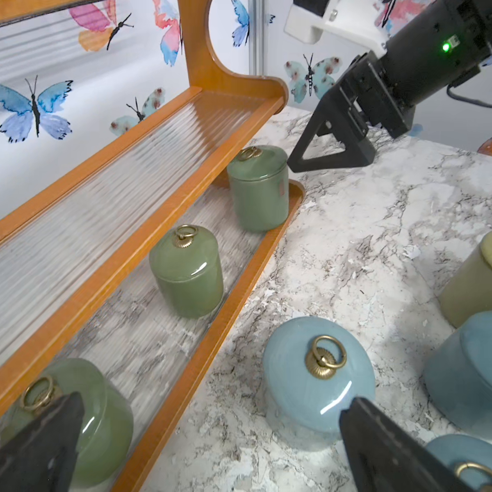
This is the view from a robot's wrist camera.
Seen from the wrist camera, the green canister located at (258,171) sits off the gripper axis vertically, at 1.6 cm up.
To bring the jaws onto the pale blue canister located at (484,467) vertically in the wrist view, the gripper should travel 8.9 cm down.
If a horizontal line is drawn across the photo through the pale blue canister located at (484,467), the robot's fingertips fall above it.
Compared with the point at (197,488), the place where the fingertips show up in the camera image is higher.
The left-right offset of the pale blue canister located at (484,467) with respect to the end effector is 16.0 cm right.
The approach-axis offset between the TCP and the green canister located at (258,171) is 27.8 cm.
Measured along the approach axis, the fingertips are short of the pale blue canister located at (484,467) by 2.7 cm.
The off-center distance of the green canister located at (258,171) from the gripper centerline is 6.1 cm right.
